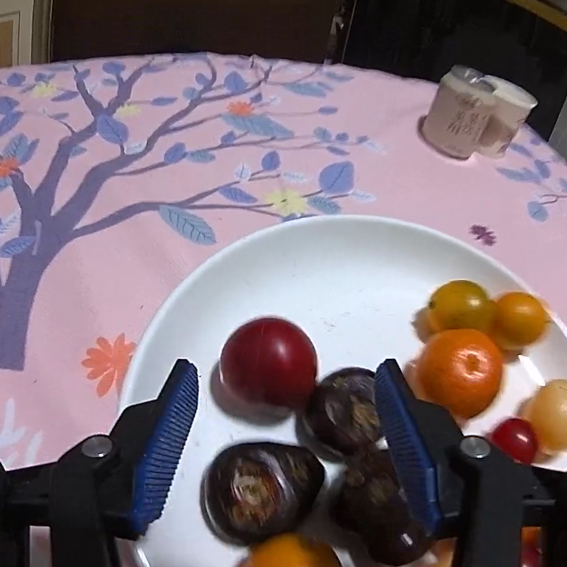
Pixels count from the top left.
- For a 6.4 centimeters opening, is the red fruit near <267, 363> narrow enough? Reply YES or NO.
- YES
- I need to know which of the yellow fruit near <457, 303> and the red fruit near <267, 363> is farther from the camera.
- The yellow fruit
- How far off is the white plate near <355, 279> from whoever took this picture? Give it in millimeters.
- 233 millimeters
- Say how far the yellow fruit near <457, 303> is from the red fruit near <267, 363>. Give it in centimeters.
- 11.2 centimeters
